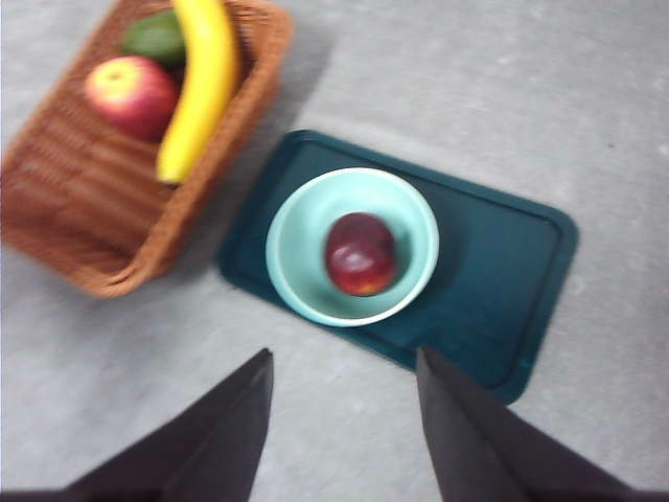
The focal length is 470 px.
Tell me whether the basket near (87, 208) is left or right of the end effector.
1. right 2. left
2

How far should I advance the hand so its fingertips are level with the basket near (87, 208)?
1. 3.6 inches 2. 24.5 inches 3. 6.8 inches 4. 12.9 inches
4

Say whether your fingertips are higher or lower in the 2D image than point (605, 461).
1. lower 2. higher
2

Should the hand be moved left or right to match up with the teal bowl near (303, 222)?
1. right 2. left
2

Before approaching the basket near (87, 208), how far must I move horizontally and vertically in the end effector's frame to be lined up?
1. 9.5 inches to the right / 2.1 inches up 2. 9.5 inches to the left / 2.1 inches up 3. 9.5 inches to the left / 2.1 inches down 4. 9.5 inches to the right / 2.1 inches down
3

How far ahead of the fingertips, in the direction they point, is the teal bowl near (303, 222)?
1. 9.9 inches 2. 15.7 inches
1

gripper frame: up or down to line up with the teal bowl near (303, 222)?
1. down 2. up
1

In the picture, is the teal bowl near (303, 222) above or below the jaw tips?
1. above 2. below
1

